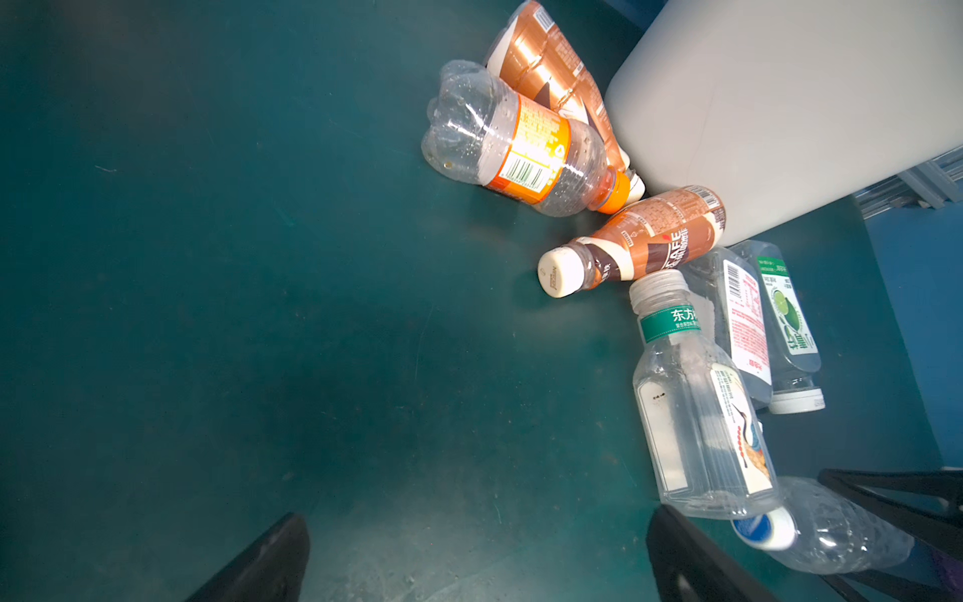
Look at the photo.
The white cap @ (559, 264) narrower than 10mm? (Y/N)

N

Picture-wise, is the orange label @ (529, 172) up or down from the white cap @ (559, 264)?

up

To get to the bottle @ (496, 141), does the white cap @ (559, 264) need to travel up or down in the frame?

up

